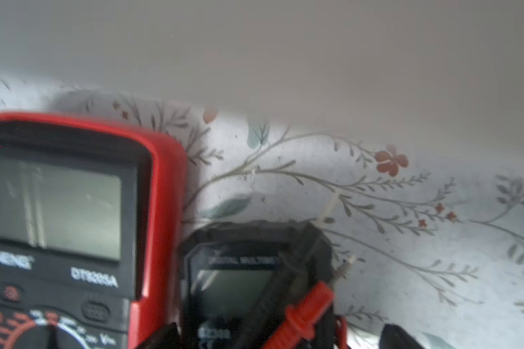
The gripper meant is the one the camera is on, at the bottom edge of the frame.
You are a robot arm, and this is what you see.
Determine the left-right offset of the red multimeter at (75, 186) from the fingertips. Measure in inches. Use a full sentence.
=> The lateral shift required before the jaws line up with the red multimeter at (75, 186) is 3.4 in to the left.
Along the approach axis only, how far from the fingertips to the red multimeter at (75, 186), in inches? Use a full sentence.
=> To be level with the red multimeter at (75, 186), the gripper must still advance 1.0 in.
